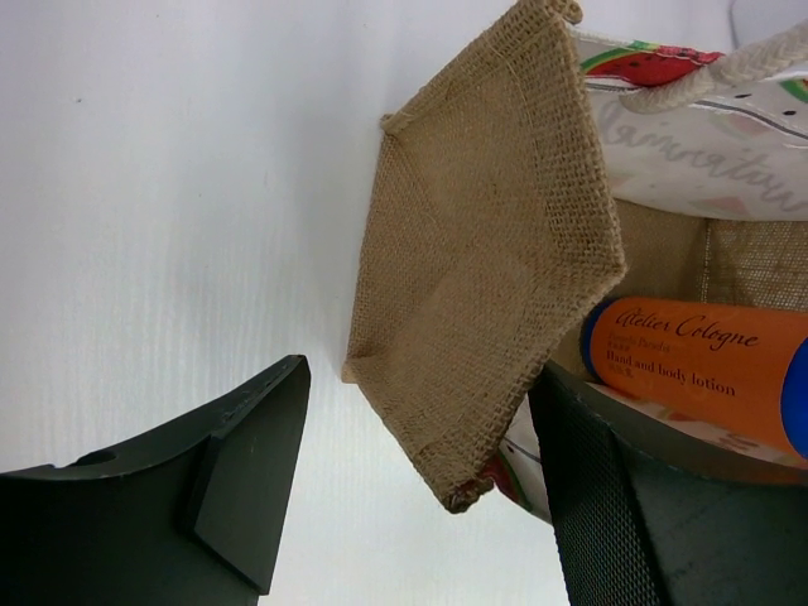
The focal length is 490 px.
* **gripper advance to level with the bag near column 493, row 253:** 3 centimetres
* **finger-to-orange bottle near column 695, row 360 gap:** 14 centimetres
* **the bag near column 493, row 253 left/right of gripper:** right
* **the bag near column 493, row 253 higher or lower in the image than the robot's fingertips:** higher
